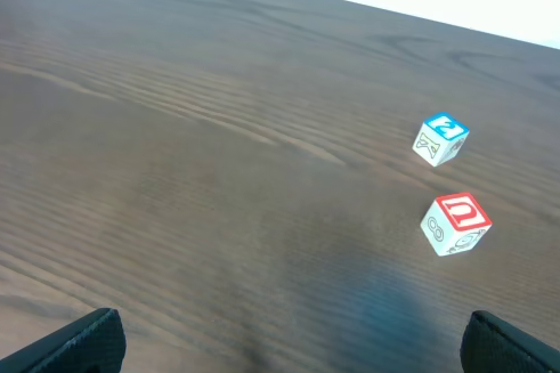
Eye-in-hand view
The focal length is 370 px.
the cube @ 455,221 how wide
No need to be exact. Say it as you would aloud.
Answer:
four centimetres
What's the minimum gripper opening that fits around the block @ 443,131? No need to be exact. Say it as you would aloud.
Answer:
four centimetres
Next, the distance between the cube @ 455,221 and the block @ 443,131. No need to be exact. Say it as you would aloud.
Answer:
ten centimetres
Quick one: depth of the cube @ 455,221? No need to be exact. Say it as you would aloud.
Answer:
twenty-five centimetres
